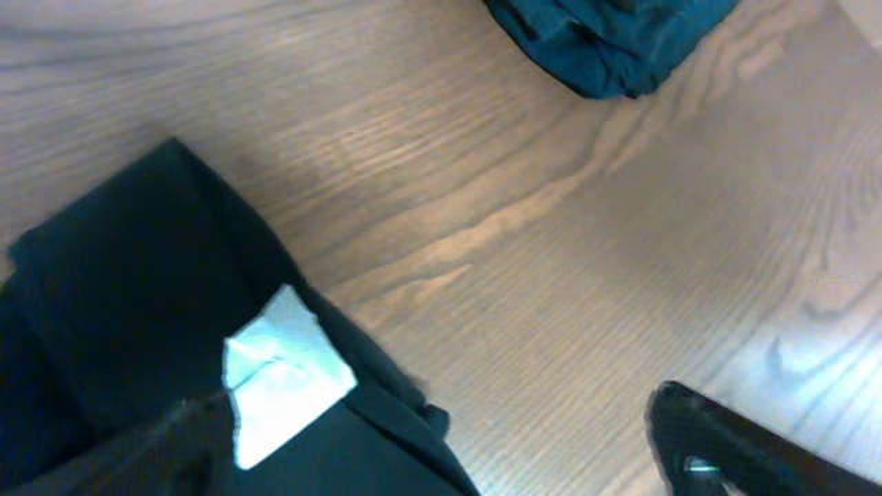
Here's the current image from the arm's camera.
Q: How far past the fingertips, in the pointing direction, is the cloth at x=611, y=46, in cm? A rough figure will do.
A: 28
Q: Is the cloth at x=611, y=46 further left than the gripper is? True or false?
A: false
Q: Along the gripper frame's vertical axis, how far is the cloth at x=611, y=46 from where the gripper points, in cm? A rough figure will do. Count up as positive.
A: 6
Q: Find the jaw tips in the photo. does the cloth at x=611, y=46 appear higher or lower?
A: higher
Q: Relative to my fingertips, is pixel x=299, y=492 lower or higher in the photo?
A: lower
